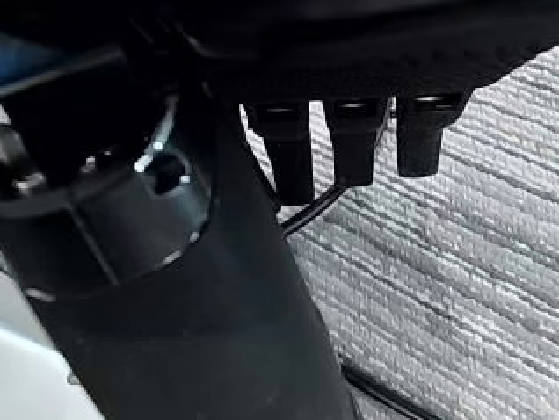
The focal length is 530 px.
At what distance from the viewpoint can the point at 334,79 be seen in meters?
0.069

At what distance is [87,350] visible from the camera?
72 millimetres

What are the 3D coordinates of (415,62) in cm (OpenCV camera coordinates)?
(1.6, -1.8, 6.5)

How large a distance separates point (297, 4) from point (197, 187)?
0.026 m

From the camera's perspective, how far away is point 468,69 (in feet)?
0.220

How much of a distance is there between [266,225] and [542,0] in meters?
0.045

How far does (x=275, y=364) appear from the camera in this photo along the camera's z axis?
0.082 m

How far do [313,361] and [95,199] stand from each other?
0.153ft

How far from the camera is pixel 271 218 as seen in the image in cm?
8.1

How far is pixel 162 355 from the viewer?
72mm

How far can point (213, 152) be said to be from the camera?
71 mm

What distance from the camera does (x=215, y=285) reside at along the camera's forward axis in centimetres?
7.2

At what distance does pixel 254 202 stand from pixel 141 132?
19 mm

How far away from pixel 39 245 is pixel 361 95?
0.152 feet

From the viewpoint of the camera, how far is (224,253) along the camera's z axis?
0.072m

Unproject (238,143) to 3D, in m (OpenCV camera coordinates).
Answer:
(-0.006, -0.009, 0.076)

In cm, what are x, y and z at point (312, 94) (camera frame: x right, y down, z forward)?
(0.4, -1.6, 7.4)
